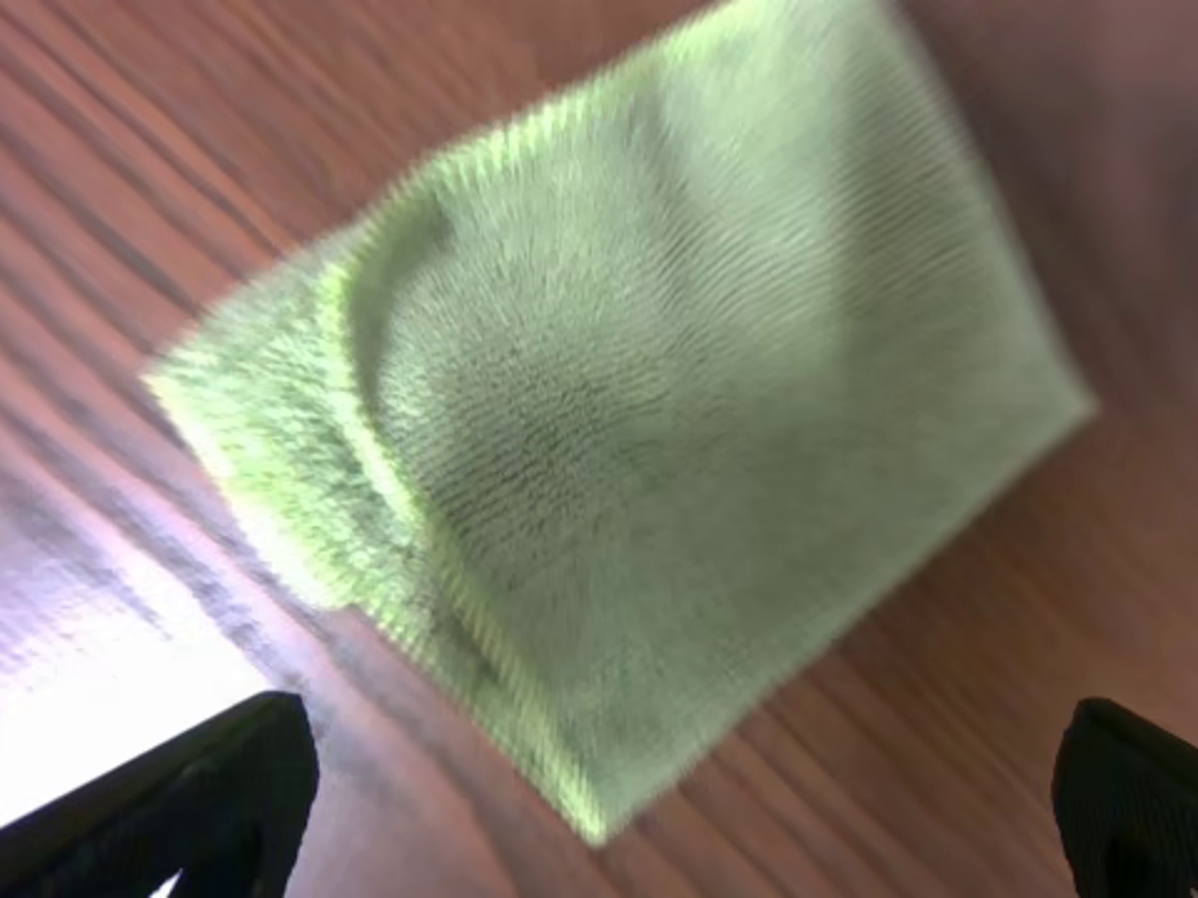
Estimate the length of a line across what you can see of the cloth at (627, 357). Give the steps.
Real size ≈ 11.5 cm
Edge pixels: (475, 137), (825, 644)
Size in the image = √((825 - 475)² + (644 - 137)²) = 616 px
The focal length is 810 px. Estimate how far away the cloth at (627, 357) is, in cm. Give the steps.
Depth = focal length · real size / size in the image = 810 · 11.5 / 616 = 15.1 cm
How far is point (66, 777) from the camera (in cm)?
17.1
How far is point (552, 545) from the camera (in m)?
0.14
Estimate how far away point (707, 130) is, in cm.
14.8
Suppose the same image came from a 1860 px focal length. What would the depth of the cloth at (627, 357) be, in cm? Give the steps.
Depth = focal length · real size / size in the image = 1860 · 11.5 / 616 = 34.7 cm
